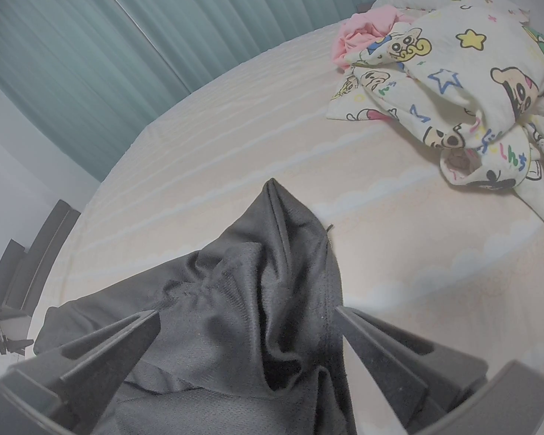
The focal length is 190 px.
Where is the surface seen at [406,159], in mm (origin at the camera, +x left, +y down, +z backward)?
(-119, -50, -150)

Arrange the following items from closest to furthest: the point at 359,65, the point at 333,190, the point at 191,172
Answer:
1. the point at 333,190
2. the point at 359,65
3. the point at 191,172

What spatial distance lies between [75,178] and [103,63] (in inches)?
54.01

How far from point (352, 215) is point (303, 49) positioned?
0.676 m

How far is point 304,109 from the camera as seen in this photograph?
263 mm

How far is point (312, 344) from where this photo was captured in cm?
9.7

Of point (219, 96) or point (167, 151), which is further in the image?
point (219, 96)

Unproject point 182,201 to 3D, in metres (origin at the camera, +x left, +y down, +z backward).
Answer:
(0.127, -0.023, -0.256)

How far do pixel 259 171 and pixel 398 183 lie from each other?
0.466ft

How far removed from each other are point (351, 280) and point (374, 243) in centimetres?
3.0

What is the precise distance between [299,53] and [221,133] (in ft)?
1.409

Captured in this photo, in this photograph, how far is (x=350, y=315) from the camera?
0.082 m

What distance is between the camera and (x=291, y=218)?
13.1 centimetres

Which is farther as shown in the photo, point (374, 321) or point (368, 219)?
point (368, 219)

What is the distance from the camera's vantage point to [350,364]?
90mm

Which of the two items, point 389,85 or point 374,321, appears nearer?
point 374,321

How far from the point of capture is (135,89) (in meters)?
1.121

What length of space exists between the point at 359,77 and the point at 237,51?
132.7 cm

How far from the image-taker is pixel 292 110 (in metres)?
0.275

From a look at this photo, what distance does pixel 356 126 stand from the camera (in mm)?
198

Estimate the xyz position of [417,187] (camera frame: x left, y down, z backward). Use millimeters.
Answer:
(-113, -22, -133)

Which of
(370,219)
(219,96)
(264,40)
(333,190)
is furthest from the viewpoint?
(264,40)

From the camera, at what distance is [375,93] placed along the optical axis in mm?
161
